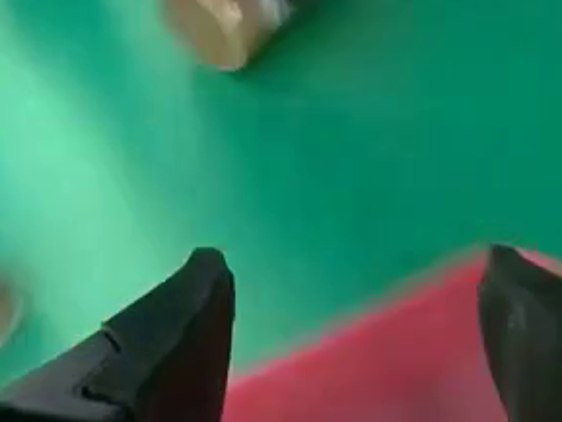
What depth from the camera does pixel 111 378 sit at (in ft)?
0.210

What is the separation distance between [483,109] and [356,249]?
0.311 ft

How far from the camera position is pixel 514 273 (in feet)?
0.307

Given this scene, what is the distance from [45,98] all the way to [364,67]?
0.181 m

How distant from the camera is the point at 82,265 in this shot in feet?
0.980

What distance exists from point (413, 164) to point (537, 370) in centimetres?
21.5

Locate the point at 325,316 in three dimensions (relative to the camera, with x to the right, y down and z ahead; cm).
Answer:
(1.9, 4.4, 26.9)

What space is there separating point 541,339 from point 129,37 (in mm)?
338

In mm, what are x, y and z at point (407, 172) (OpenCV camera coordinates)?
(59, -18, 291)

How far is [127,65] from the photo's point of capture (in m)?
0.362

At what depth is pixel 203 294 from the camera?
0.280 ft

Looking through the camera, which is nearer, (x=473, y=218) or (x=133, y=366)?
(x=133, y=366)

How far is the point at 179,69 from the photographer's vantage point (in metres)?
0.353

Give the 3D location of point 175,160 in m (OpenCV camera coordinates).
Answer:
(-0.053, -0.026, 0.320)

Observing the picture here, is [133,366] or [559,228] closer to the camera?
[133,366]

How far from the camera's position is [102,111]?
1.133 feet

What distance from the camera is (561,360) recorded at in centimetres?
7.8

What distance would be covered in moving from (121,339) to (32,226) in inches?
10.33

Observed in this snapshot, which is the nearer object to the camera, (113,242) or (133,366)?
(133,366)

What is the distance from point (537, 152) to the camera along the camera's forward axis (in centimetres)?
28.4

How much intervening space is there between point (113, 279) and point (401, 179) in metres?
0.140
